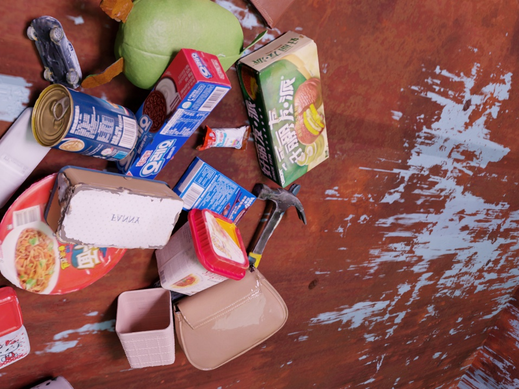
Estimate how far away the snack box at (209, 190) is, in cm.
85.1
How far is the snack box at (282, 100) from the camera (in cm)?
83.1
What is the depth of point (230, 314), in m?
0.863
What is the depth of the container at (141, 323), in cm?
85.1
